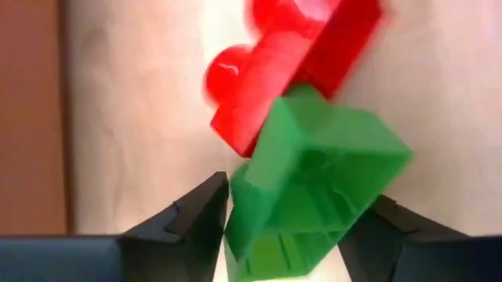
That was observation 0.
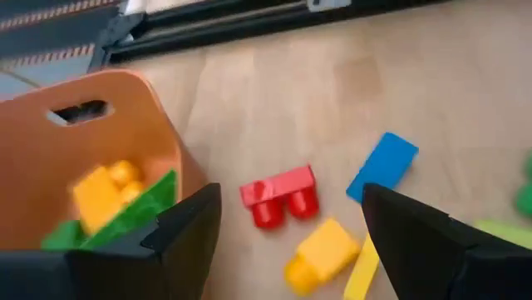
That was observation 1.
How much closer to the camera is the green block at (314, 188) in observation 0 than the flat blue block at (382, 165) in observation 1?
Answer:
15.3 cm
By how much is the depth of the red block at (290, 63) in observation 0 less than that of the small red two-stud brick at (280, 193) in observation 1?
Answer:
14.5 cm
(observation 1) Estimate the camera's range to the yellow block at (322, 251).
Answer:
about 19.4 cm
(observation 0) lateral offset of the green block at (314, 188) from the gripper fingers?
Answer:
right 0.6 cm
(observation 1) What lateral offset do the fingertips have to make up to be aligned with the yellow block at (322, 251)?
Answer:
right 2.9 cm
